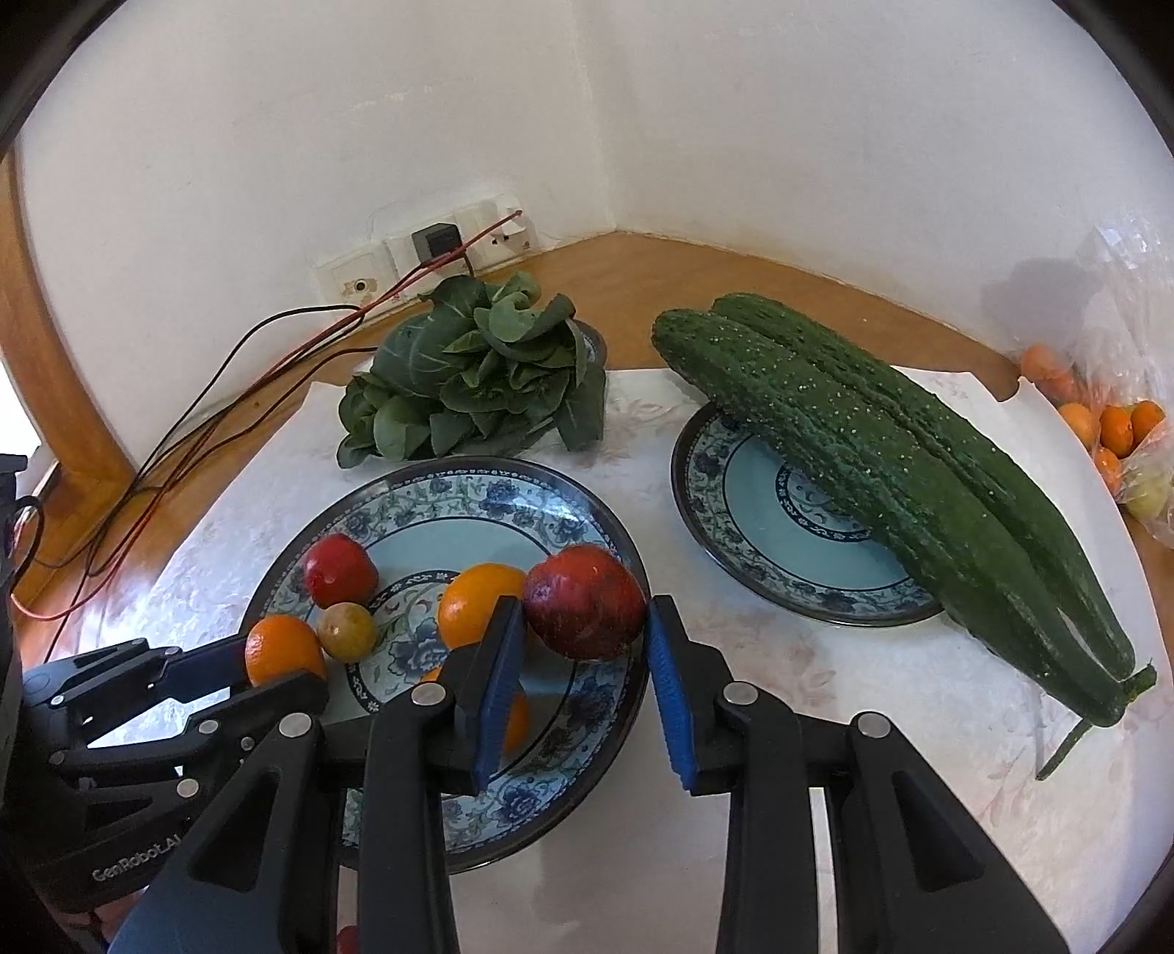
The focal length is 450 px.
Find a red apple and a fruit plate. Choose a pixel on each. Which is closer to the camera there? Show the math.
Red apple: pixel (585, 604), depth ≈ 11.2 cm
Fruit plate: pixel (425, 521), depth ≈ 20.1 cm
Compare the depths: 11.2 < 20.1
Closer: red apple
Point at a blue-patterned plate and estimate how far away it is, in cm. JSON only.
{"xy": [760, 518], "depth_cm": 17.5}
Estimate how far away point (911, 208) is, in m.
0.257
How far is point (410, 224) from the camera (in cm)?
44.4
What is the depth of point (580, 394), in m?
0.227
